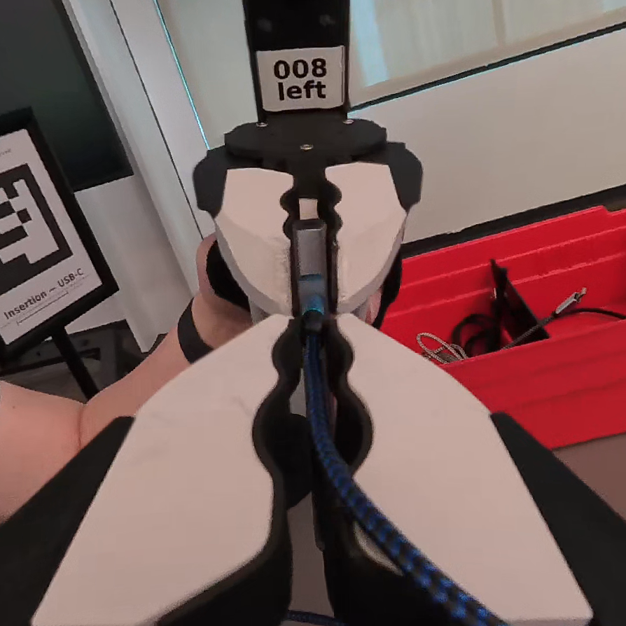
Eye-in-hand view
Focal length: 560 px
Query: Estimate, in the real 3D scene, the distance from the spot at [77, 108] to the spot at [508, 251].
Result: approximately 1172 mm
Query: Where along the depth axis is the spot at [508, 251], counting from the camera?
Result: approximately 551 mm
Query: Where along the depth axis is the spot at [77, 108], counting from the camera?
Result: approximately 1365 mm
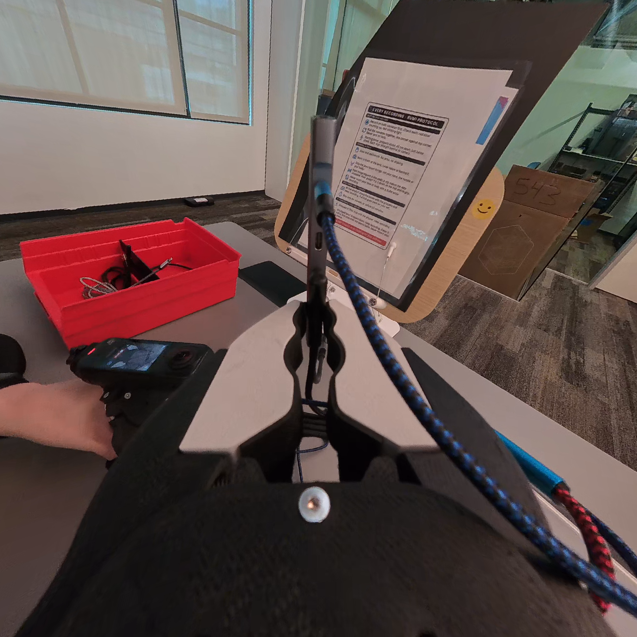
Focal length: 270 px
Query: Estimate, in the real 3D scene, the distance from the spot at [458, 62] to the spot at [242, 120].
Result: approximately 3413 mm
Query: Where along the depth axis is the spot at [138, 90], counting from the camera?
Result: approximately 2236 mm
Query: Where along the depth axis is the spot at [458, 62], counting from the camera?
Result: approximately 329 mm
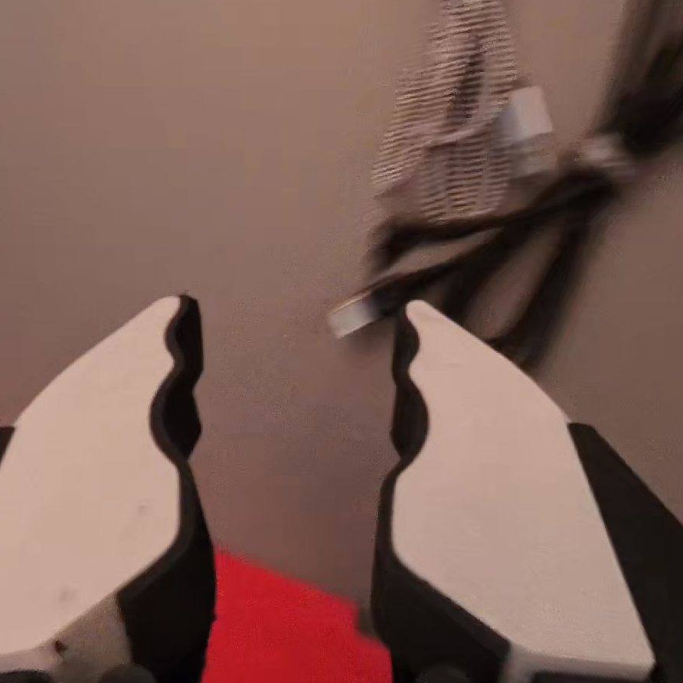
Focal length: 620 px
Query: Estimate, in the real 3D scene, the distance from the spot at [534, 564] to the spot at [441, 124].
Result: approximately 199 mm
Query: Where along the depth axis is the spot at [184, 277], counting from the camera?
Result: approximately 256 mm
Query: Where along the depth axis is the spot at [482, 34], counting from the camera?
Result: approximately 229 mm
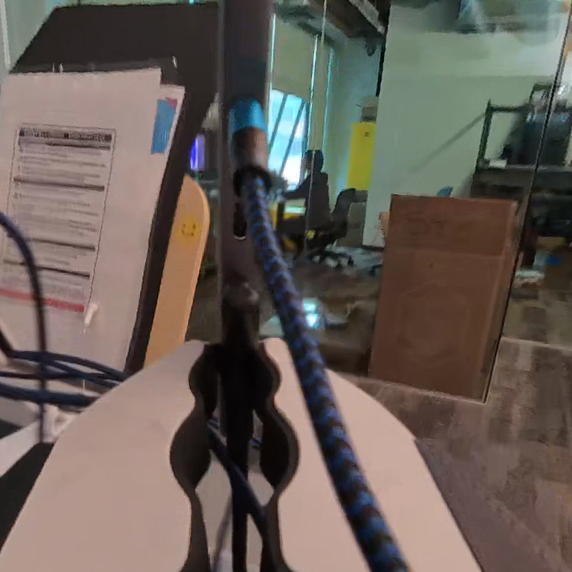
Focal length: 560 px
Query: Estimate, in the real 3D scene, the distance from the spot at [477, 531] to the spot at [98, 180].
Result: approximately 523 mm
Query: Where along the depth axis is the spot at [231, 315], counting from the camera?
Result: approximately 117 mm
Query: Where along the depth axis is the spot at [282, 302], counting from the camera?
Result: approximately 85 mm
